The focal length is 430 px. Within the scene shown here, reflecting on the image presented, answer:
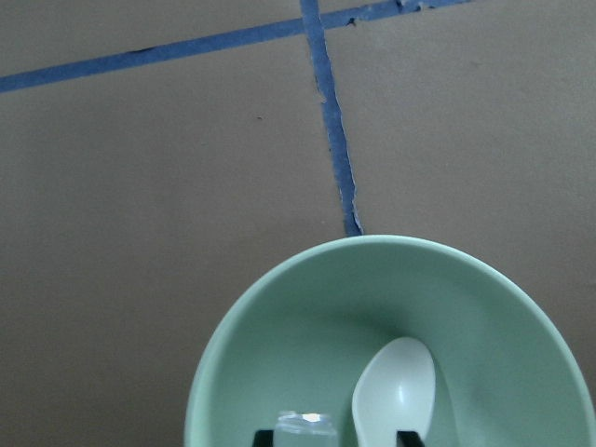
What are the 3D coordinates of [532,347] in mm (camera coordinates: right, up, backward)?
(83, -45, -152)

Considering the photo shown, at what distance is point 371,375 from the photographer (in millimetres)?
190

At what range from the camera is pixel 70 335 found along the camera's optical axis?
0.692ft

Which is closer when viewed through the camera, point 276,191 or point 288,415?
point 288,415

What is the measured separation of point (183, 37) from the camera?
0.785ft

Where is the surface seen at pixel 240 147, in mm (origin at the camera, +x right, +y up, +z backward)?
(-30, 39, -225)

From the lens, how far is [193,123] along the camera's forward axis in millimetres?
229

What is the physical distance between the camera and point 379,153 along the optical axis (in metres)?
0.220

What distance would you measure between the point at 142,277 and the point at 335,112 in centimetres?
13.0

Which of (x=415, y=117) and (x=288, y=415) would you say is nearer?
(x=288, y=415)

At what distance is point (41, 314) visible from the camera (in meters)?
0.214

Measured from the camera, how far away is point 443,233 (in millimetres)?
210

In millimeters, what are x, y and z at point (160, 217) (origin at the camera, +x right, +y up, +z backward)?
(-71, 2, -220)

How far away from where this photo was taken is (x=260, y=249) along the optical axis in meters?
0.214

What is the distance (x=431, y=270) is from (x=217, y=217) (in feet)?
0.356

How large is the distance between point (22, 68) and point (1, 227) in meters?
0.091

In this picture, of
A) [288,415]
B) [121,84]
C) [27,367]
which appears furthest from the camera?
[121,84]

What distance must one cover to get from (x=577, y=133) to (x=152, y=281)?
8.87 inches

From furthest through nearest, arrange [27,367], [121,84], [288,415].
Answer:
[121,84], [27,367], [288,415]

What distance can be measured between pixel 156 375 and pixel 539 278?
7.35 inches

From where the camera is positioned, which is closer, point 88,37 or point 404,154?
point 404,154

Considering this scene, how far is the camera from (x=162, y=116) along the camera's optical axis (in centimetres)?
23.1

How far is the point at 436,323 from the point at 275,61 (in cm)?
15.6
